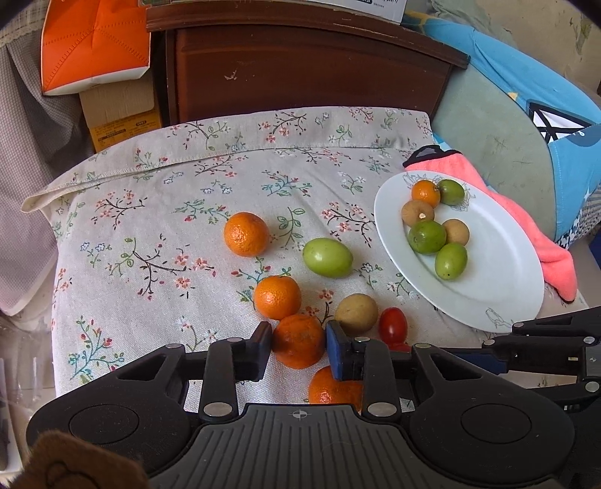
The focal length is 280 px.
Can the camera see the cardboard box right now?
yes
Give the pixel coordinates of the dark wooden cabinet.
301,68
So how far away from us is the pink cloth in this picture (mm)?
The depth is 258 mm.
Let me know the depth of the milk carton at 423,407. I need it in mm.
I don't see a milk carton.
